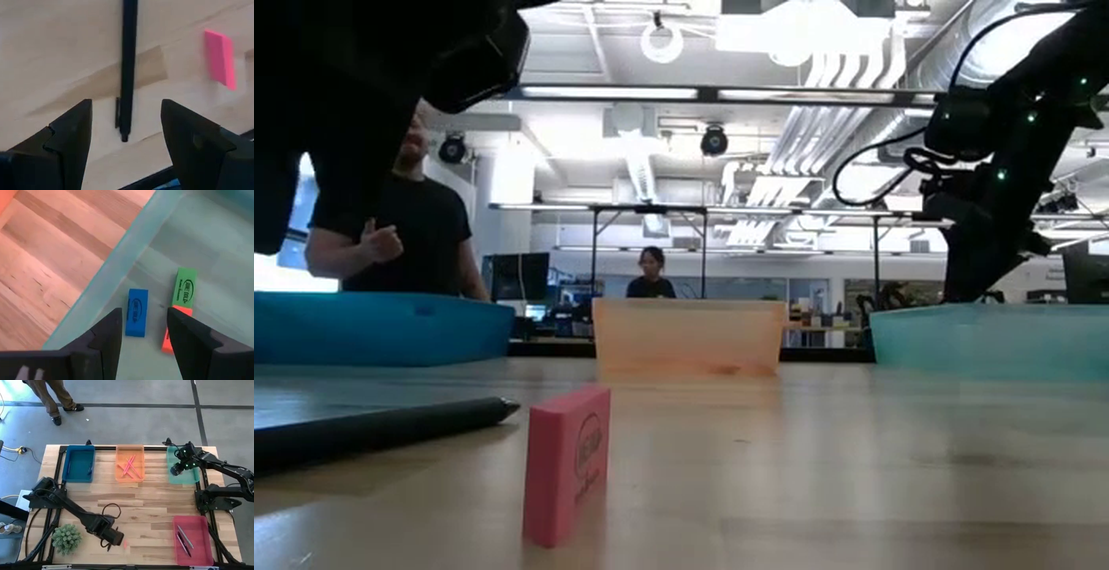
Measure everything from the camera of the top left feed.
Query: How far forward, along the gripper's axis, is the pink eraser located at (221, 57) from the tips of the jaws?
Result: 64 millimeters
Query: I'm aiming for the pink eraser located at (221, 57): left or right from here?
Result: right
